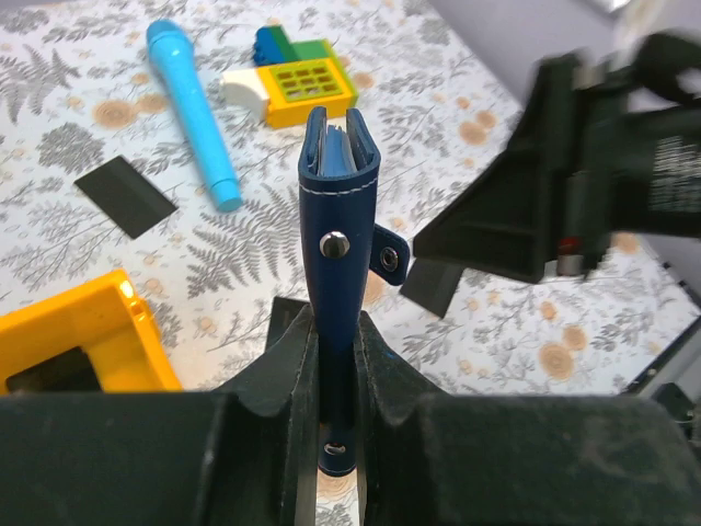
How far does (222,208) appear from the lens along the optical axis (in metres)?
0.419

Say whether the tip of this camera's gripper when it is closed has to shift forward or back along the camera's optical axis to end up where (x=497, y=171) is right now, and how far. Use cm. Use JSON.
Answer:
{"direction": "forward", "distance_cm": 6.3}

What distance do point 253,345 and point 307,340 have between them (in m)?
0.283

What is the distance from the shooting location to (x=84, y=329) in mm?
323

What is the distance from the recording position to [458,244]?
0.236 m

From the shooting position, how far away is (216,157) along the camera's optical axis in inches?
16.46

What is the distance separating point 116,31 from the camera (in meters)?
0.497

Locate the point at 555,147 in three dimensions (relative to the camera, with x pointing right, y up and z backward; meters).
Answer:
(0.092, 0.051, -0.183)

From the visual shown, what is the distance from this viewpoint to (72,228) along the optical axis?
0.385 meters

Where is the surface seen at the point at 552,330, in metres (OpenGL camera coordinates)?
(0.228, -0.069, -0.462)

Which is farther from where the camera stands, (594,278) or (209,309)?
(594,278)

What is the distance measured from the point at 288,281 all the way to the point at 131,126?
235 millimetres

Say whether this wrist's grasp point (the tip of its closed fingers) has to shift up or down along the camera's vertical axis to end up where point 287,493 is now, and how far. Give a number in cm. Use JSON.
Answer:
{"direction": "down", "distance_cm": 1.6}

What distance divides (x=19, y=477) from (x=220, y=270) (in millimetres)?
384

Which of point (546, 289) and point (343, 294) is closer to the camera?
point (343, 294)

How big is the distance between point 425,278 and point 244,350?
19.7 cm

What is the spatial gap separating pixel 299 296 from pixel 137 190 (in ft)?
0.622

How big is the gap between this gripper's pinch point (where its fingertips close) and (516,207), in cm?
11.8

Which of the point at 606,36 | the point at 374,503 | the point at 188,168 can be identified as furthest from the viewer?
the point at 606,36

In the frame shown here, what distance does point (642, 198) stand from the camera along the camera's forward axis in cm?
17.9

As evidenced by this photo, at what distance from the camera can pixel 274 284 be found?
40.9 centimetres

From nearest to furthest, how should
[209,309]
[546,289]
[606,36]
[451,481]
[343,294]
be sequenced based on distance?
[451,481]
[343,294]
[209,309]
[546,289]
[606,36]

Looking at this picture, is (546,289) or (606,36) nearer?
(546,289)

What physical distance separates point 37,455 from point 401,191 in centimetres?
48.3

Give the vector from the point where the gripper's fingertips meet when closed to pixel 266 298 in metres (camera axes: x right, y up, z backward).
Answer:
(-0.069, -0.012, -0.251)

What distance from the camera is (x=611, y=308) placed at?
0.495 m

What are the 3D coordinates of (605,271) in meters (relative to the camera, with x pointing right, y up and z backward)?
(0.320, -0.006, -0.518)
